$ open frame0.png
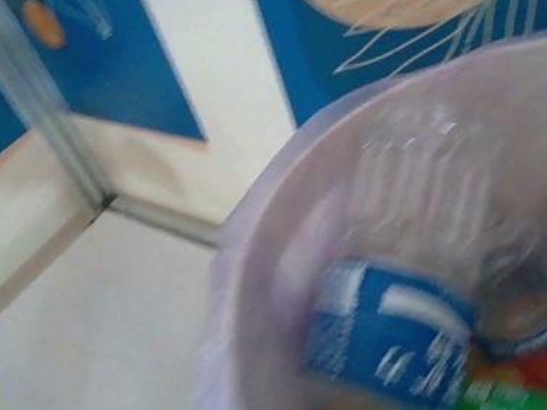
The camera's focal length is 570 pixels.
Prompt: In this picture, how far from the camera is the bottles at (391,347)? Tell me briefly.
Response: Roughly 21 centimeters.

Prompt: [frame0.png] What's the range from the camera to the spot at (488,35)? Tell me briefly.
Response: 33 centimeters or so.

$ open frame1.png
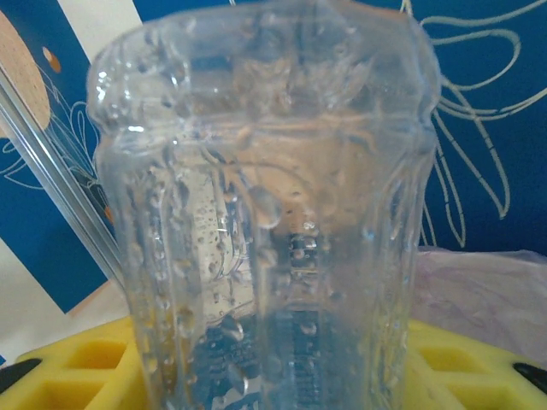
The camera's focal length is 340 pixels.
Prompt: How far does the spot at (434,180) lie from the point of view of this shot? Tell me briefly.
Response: Maybe 24 centimeters.

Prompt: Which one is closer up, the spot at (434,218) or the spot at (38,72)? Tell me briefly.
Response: That's the spot at (434,218).

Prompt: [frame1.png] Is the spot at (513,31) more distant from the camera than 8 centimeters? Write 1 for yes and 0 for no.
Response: 1

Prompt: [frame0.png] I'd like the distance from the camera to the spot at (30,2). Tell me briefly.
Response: Maybe 59 centimeters.

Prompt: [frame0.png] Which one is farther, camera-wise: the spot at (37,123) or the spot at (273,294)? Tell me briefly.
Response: the spot at (37,123)

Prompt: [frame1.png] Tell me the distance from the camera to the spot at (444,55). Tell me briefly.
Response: Close to 20 centimeters.

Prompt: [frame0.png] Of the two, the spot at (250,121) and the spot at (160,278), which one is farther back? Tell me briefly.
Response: It would be the spot at (160,278).

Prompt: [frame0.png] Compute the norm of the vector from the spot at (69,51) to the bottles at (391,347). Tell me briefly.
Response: About 54 centimeters.

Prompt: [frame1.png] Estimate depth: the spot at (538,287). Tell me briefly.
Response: Around 20 centimeters.

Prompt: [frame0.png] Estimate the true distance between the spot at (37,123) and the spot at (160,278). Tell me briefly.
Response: roughly 27 centimeters

